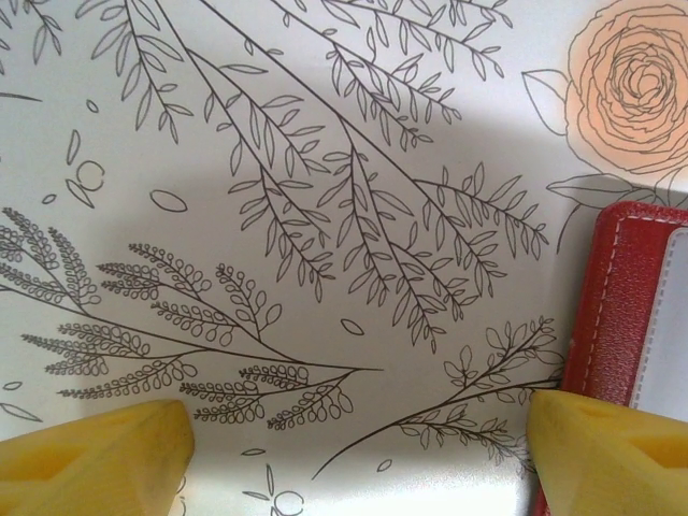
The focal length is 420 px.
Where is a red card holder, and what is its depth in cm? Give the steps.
Position in the image: (631, 235)
Edges: (583, 289), (652, 307)
Size in pixels = sqrt((652 - 583)^2 + (307 - 289)^2) = 71 px
Physical size: about 1.4 cm
Depth = focal length * physical size / size in pixels = 420 * 1.4 / 71 = 8.3 cm
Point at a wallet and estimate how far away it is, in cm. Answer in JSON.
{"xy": [627, 360], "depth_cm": 9.0}
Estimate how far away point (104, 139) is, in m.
0.086
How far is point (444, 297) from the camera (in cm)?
9.3
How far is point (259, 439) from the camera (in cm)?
9.4
